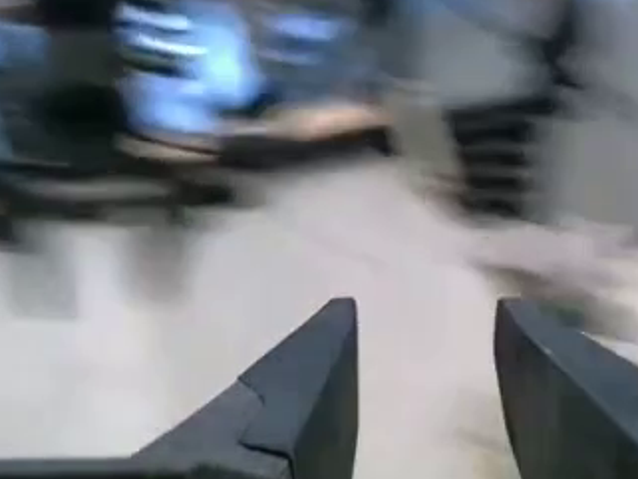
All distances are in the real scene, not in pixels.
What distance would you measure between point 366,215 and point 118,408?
356mm

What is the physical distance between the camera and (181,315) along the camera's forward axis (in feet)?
2.161

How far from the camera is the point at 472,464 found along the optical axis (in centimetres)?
49.6

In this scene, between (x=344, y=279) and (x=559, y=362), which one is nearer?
(x=559, y=362)

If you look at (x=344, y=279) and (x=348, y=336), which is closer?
(x=348, y=336)

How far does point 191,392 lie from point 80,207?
25.7 cm

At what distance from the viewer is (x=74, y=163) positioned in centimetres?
35.9

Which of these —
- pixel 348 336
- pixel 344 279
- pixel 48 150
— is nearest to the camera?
pixel 348 336

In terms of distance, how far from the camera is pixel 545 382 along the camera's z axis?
0.266ft

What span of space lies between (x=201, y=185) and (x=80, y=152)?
0.219 ft

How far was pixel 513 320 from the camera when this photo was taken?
0.094 metres

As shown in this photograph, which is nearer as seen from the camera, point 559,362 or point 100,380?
point 559,362

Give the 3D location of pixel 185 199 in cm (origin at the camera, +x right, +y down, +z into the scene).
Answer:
(-7.5, -2.3, 37.3)

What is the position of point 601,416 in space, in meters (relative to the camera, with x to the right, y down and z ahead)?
(0.030, 0.019, 0.066)

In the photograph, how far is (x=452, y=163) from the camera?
95.7 cm

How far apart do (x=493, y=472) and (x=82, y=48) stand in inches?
16.04

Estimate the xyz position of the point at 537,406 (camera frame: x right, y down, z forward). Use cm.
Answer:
(2.9, 2.2, 8.5)

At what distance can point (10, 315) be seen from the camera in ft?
2.220

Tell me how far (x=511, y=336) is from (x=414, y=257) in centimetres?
61.8

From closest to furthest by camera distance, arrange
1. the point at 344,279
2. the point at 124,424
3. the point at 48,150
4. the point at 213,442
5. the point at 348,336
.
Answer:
the point at 213,442
the point at 348,336
the point at 48,150
the point at 124,424
the point at 344,279

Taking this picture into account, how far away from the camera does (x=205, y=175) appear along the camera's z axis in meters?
0.377

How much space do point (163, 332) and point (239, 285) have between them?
9.3cm

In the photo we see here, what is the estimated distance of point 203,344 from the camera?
622 mm
